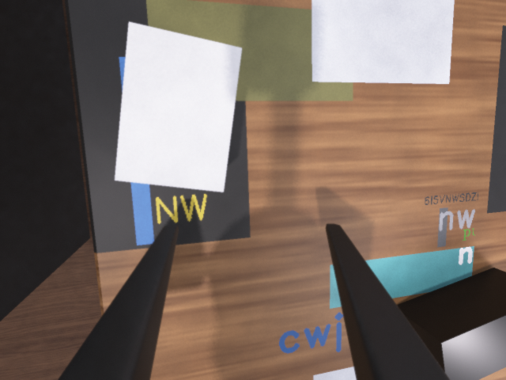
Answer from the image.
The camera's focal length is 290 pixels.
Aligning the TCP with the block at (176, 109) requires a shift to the left.
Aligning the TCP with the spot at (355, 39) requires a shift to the right.
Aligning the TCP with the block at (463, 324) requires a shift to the right.
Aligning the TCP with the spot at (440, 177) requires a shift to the right.
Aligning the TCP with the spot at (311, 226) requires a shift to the right.
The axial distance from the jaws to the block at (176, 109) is 0.012 meters.
